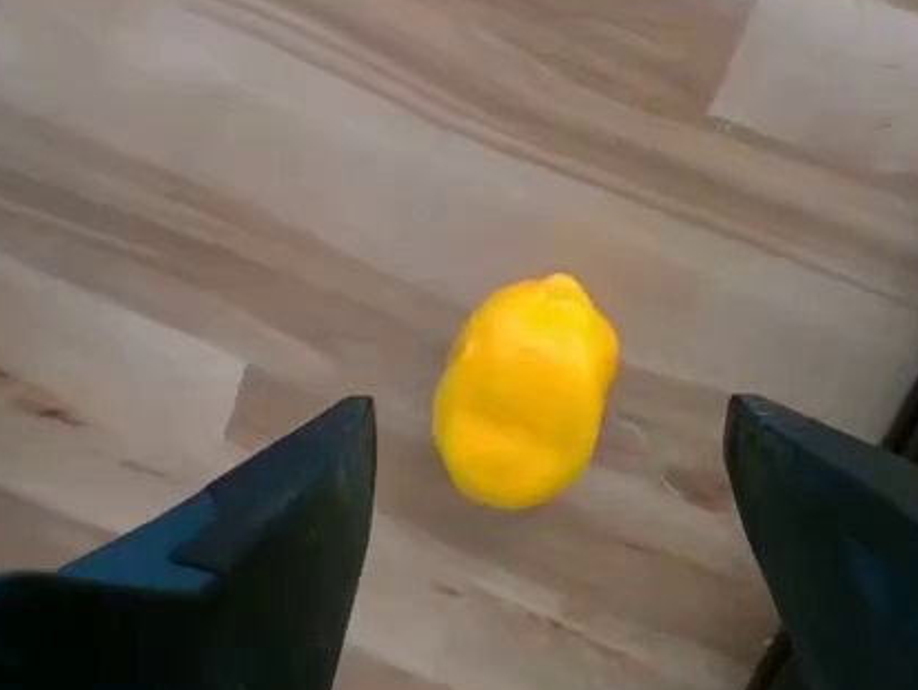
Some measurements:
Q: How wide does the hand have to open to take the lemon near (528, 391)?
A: approximately 44mm
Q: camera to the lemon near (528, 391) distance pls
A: approximately 188mm
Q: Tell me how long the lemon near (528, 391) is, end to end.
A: approximately 67mm
